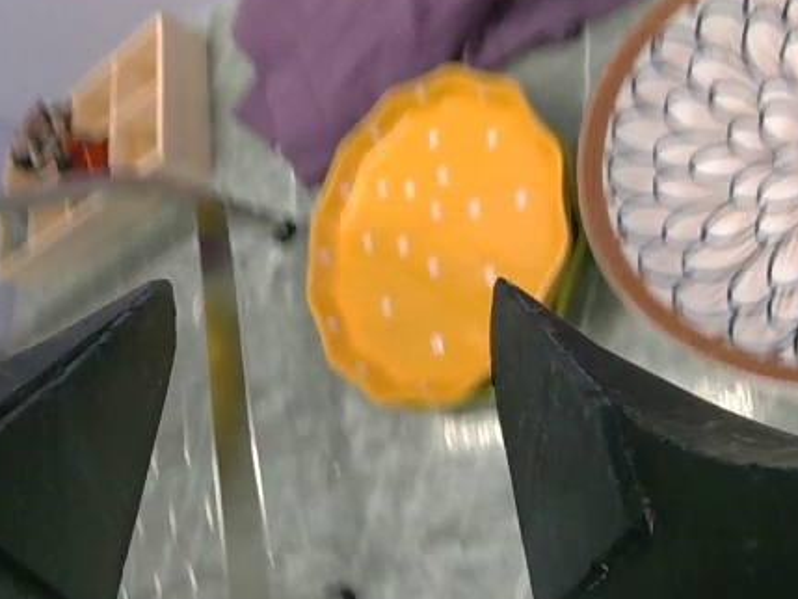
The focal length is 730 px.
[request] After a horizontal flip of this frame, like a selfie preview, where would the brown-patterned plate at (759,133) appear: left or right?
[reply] left
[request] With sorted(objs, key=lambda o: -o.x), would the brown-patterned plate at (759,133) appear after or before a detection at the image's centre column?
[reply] before
